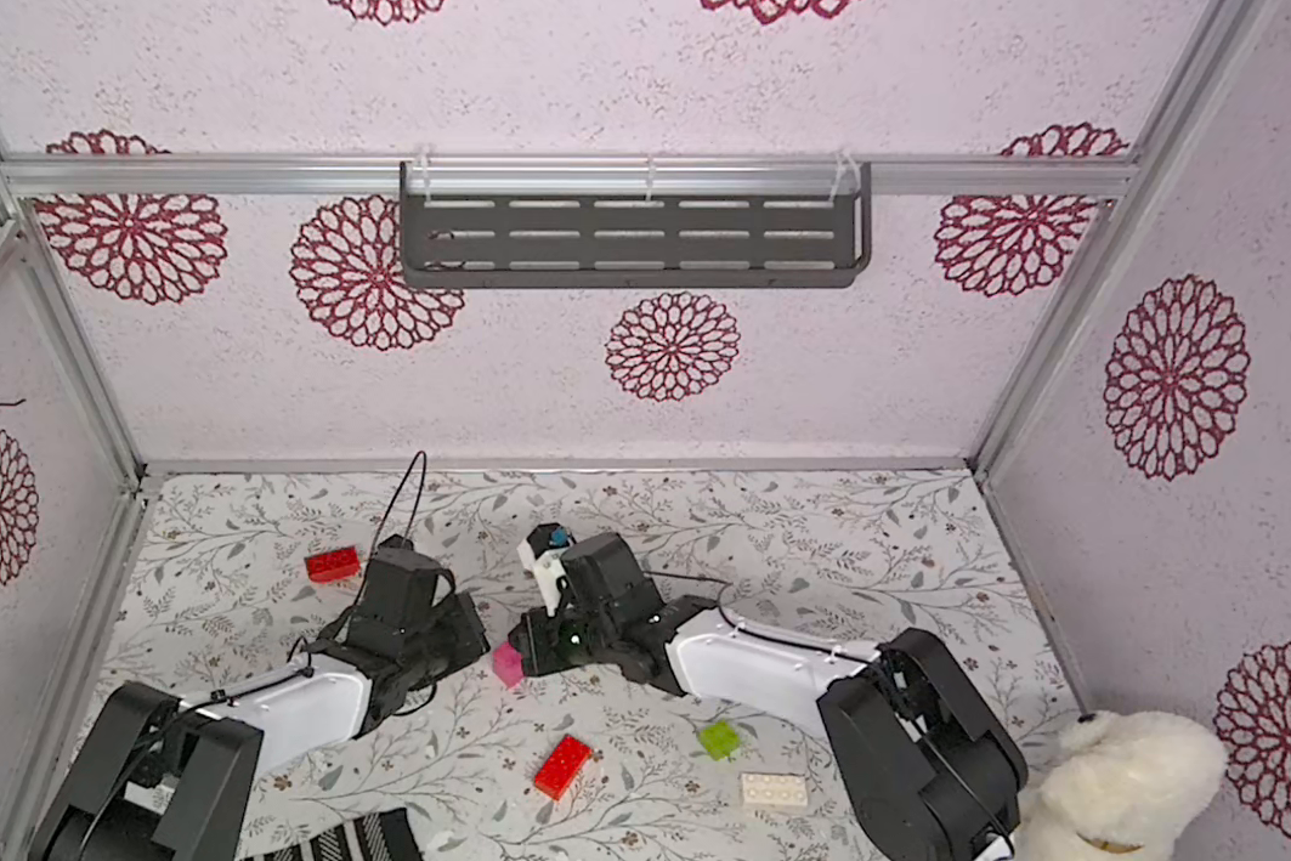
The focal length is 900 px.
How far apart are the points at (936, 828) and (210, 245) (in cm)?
92.9
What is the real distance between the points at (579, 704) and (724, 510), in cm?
35.5
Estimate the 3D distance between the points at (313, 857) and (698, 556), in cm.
58.3
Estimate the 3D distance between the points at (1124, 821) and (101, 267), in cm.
116.2
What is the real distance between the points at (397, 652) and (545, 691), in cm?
29.7
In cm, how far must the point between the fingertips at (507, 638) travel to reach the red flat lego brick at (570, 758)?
14.4
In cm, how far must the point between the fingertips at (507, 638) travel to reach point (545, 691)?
8.5
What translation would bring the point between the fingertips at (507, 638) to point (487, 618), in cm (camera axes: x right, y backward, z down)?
-2.4, -9.8, -1.4
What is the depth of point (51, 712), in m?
1.055
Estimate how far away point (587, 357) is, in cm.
116.2
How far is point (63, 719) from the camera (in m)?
1.021
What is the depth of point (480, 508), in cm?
119.8
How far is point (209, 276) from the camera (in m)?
1.059
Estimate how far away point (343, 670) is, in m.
0.685
